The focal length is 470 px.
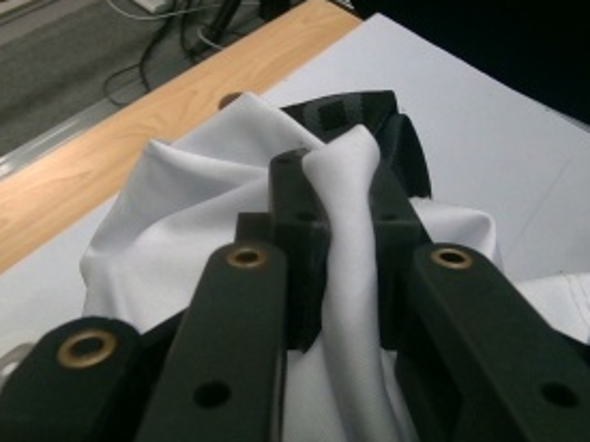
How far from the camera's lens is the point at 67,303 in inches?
13.95

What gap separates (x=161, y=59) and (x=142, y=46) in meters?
0.099

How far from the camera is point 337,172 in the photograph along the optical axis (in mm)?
100

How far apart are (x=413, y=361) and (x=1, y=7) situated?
77.81 inches

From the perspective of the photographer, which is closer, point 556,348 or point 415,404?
point 556,348

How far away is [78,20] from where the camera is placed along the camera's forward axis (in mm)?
1626

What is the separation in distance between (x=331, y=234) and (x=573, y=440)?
2.08 inches

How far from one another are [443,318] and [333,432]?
0.033m

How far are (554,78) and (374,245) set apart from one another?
782 mm

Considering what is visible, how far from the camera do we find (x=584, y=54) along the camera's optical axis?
0.684 metres

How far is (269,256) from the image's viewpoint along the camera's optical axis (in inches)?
3.22

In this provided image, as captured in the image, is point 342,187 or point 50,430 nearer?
point 50,430

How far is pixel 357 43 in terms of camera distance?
1.929ft

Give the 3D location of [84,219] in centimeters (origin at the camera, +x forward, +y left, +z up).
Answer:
(39.7, 18.0, 0.1)

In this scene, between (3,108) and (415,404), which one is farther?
(3,108)

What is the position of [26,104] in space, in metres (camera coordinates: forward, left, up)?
(1.366, 0.789, 0.343)

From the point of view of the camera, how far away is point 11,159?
1.231 meters

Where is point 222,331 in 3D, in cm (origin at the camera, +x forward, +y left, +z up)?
(6.4, 1.0, -1.5)

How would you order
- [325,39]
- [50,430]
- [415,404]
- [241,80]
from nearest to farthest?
1. [50,430]
2. [415,404]
3. [241,80]
4. [325,39]

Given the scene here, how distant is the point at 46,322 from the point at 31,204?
0.134m

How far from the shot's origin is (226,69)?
569 millimetres

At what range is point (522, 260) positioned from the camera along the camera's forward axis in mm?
429

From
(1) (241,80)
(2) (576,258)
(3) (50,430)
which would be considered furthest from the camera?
(1) (241,80)
